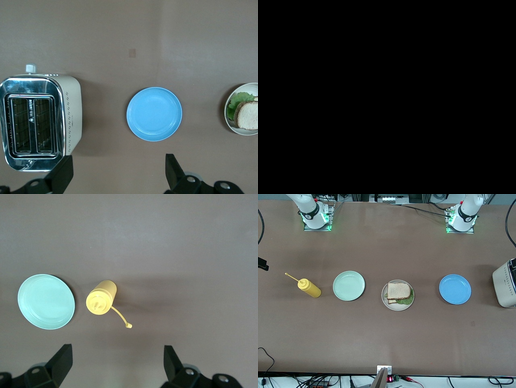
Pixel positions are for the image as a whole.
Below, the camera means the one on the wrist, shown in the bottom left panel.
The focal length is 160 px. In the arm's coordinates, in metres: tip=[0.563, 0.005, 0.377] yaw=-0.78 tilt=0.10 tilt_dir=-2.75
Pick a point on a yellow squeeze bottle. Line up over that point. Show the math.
Yellow squeeze bottle: pixel (100, 299)
Spot straight below the gripper: (129, 286)
Offset right in the picture: about -0.064 m
Offset up in the picture: about -0.002 m
Picture right, in the arm's axes = (cos(yaw), sin(yaw)) = (cos(-0.78), sin(-0.78)) = (0.711, -0.703)
Picture up, in the arm's axes = (-sin(yaw), cos(yaw)) = (0.703, 0.711)
Move = offset right * picture right + offset up * picture up = -0.064 * (0.711, -0.703) + (-0.002) * (0.703, 0.711) = (-0.047, 0.044) m
New position = tip + move = (0.563, 0.005) + (-0.047, 0.044) = (0.516, 0.049) m
Length of the move = sqrt((-0.047)^2 + 0.044^2) = 0.064 m
Lined up already (within 0.02 m)? 0.064 >= 0.02, so no
